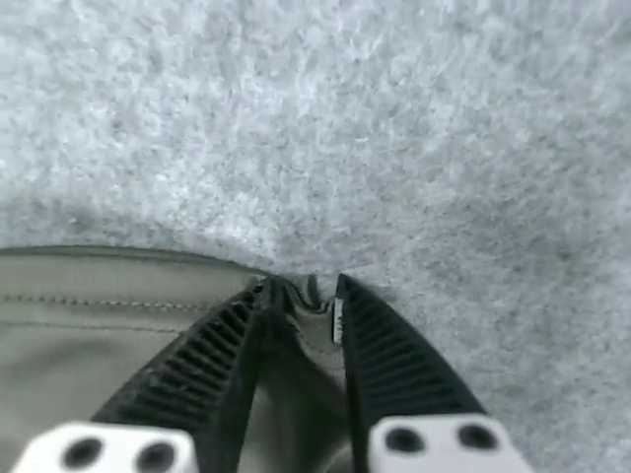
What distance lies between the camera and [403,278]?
12.5 centimetres

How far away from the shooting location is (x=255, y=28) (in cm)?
10.0

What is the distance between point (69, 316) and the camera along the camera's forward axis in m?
0.126

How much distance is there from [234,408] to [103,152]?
0.071 metres

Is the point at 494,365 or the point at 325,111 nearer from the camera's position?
the point at 325,111

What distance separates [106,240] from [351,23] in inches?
3.36

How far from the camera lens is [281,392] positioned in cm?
13.0

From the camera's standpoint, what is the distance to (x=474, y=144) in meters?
0.108

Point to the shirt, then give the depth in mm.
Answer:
(99,295), 124 mm

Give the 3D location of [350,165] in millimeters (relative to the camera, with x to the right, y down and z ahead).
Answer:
(10, -17, 112)

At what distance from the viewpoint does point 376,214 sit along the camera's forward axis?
0.386 feet

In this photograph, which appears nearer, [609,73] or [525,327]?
[609,73]

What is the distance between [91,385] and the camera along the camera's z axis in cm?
13.2

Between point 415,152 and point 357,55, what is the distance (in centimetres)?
2.7

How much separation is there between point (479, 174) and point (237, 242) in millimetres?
66

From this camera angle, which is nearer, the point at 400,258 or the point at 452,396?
the point at 452,396

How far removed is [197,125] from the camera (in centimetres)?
11.1

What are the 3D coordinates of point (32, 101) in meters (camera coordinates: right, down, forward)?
(-0.068, -0.032, 0.110)
